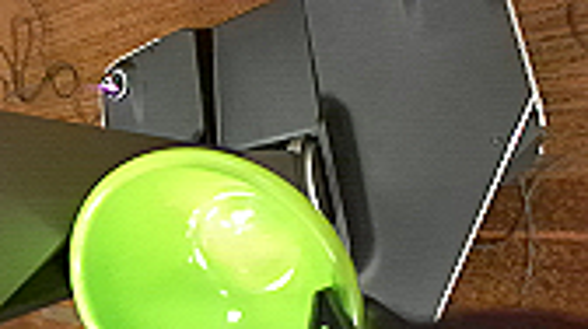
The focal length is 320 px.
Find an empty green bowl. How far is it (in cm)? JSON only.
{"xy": [215, 246], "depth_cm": 15.7}
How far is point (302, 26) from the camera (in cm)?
48.0
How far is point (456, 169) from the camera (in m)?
0.35
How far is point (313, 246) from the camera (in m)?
0.13
